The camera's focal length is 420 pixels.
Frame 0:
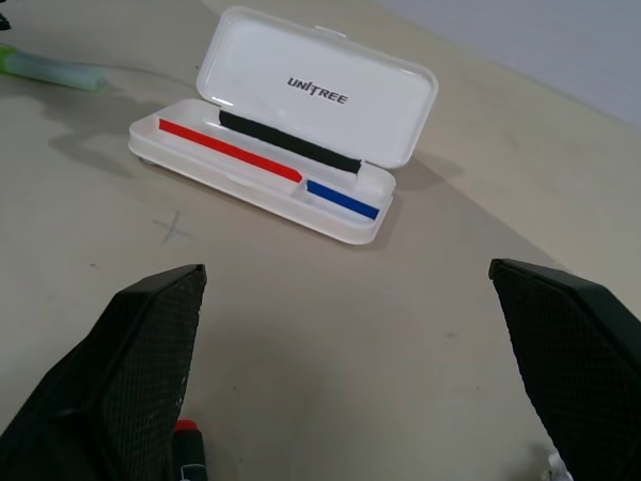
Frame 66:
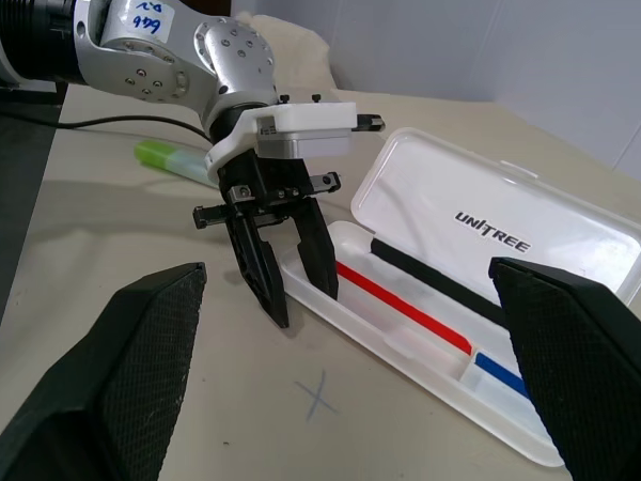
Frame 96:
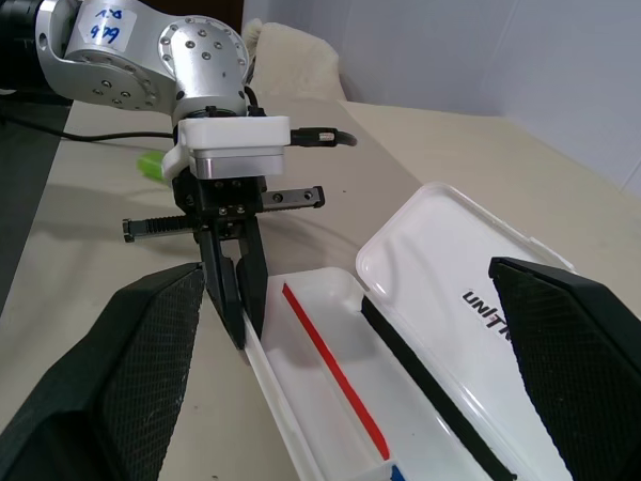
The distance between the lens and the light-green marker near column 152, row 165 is 38.0 centimetres.
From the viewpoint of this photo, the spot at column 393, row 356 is 26.9 centimetres away.
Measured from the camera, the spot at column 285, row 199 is 28.4 centimetres away.
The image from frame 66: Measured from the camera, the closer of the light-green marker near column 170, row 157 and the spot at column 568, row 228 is the spot at column 568, row 228.
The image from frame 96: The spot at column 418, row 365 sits 25.2 centimetres from the camera.
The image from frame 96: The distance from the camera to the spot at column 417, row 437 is 22.1 centimetres.
